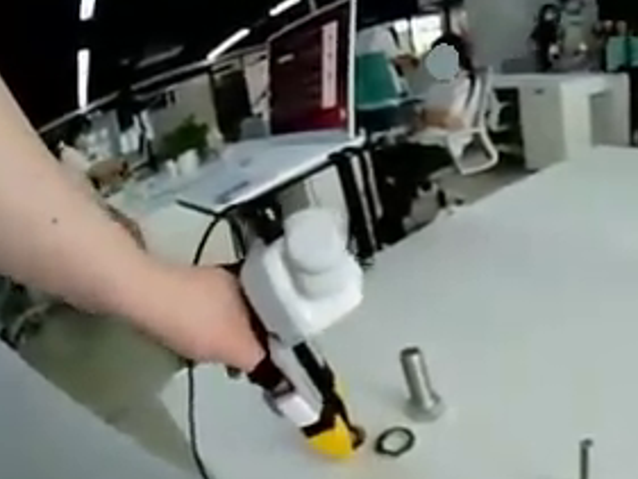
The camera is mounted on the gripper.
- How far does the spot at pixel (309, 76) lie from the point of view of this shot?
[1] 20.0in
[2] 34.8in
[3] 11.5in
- 2
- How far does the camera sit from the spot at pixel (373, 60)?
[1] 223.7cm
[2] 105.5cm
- 1
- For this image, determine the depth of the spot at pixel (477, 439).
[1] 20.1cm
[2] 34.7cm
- 2
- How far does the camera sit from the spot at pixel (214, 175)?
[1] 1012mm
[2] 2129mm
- 1
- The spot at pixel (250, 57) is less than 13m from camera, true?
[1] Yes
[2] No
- 1
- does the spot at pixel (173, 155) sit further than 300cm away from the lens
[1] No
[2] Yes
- 2
